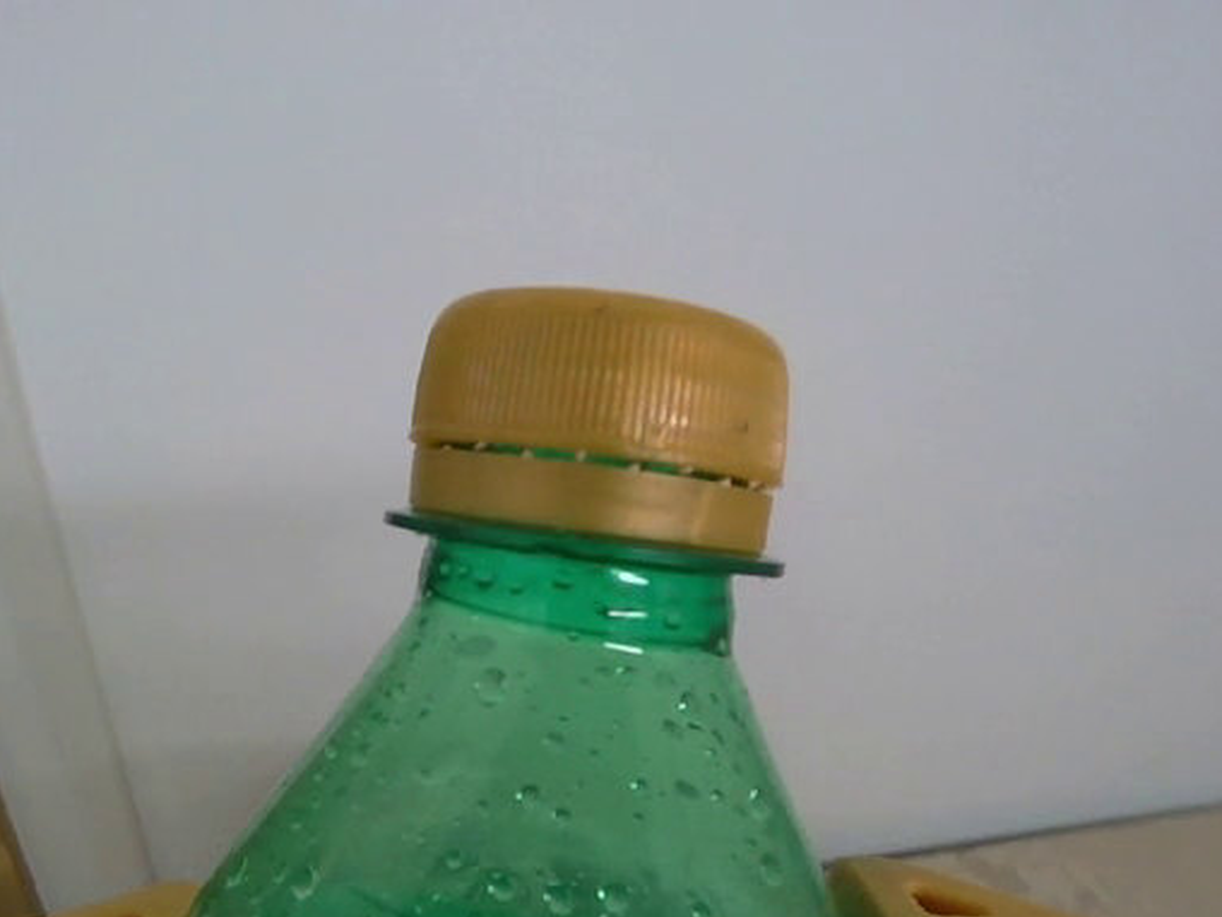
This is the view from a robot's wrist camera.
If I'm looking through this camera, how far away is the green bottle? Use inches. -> 3 inches.
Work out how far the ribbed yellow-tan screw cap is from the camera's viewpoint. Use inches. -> 3 inches.
